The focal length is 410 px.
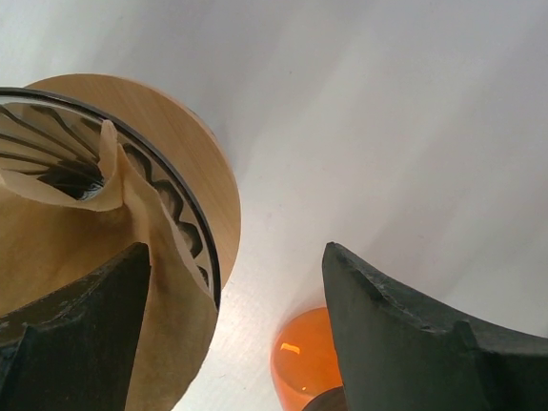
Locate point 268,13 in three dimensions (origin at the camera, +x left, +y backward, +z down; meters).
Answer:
(0.004, -0.247, -0.115)

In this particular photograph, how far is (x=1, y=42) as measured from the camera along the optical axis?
0.787ft

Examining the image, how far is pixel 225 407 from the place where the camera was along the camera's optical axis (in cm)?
32.3

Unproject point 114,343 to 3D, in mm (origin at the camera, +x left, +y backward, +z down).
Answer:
(41, -102, 36)

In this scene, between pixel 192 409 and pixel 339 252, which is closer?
pixel 339 252

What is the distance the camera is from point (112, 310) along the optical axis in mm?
101

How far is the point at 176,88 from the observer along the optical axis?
0.255 metres

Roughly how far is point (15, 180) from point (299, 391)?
0.828ft

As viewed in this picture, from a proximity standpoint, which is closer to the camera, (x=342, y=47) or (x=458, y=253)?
(x=342, y=47)

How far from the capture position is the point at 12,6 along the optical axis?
235 mm

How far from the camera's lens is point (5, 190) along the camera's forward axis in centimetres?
12.7

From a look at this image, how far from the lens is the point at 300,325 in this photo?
0.987 feet

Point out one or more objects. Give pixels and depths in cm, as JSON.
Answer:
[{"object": "paper filter", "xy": [24, 260], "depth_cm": 13.6}, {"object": "dripper", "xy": [24, 132], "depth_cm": 11.1}]

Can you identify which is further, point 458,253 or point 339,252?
point 458,253

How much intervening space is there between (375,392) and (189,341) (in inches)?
2.29

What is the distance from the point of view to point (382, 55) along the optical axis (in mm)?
258

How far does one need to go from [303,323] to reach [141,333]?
0.184 meters

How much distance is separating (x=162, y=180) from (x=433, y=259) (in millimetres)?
234
